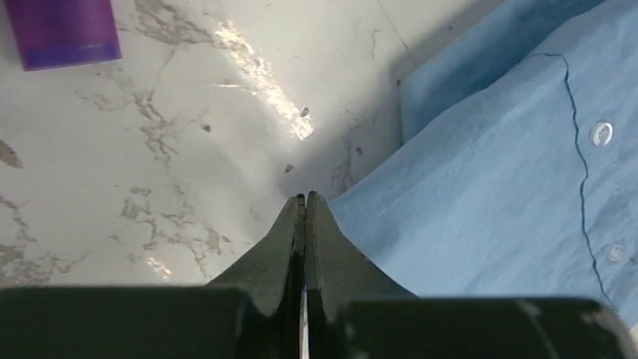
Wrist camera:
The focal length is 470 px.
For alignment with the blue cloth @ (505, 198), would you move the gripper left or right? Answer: Should be right.
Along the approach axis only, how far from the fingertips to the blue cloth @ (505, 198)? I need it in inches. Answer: 1.2 inches in the pointing direction.
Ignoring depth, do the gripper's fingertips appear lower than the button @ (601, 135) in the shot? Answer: Yes.
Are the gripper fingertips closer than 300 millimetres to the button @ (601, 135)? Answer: yes
